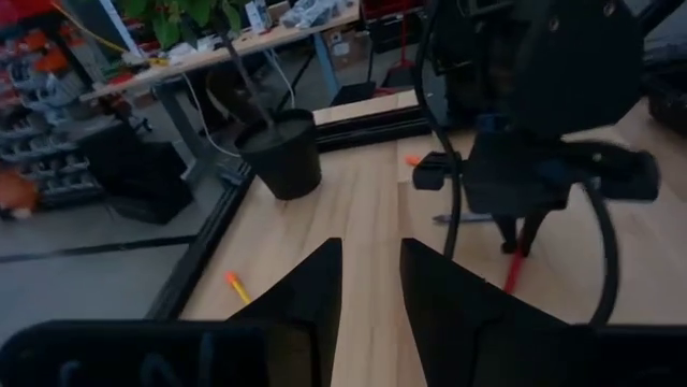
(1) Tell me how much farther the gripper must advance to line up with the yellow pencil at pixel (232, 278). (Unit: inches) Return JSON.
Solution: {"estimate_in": 9.9}
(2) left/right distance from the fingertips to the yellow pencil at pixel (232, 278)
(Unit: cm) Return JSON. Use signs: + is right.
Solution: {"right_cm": -14.4}
